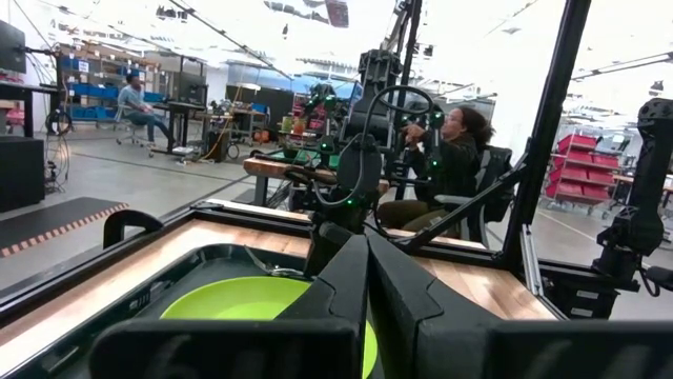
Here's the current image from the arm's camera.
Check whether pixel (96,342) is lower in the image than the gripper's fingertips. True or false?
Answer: True.
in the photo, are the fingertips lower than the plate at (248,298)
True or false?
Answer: False.
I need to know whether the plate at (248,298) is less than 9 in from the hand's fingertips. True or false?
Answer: False.
